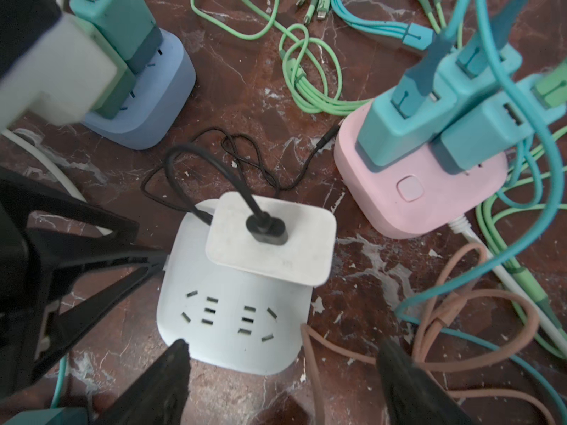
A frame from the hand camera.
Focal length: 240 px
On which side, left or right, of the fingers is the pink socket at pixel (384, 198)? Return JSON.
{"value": "right"}
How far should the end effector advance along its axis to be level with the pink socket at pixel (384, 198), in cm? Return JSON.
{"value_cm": 8.7}
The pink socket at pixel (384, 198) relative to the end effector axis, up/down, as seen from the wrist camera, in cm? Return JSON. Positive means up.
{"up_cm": 2.3}
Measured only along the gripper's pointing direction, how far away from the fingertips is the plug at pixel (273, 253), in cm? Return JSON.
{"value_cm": 2.3}
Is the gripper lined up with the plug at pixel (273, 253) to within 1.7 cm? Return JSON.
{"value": false}
